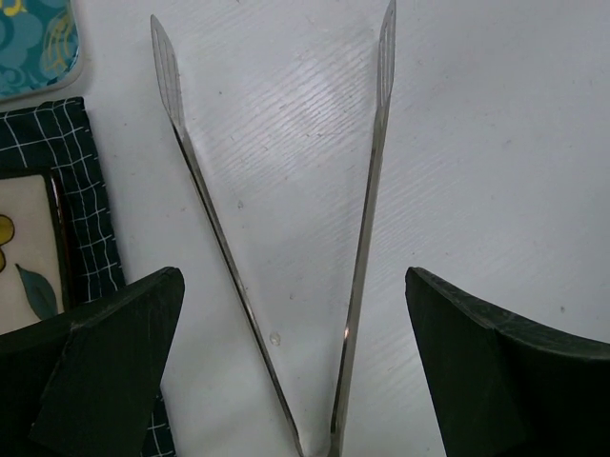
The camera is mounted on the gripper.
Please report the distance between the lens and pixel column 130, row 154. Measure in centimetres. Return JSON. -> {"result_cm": 22.5}
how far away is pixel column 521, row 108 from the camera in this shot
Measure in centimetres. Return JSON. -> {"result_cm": 23.4}
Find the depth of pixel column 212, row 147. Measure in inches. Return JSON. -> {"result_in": 8.9}
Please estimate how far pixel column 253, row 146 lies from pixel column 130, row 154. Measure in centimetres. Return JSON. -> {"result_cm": 7.5}
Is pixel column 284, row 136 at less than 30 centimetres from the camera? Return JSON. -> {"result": true}
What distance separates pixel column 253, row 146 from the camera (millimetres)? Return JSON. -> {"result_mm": 228}
